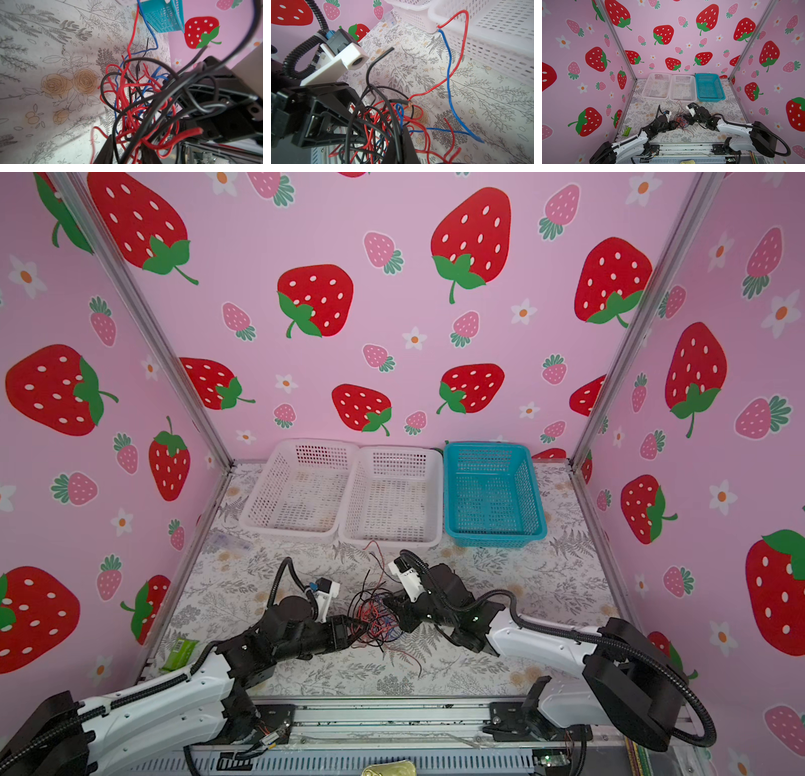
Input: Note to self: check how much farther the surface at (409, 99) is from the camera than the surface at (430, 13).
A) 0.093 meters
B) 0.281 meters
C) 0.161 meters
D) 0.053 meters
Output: D
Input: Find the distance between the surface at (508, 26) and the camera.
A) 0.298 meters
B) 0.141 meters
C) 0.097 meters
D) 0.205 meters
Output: D
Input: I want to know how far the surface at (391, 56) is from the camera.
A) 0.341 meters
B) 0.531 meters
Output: A
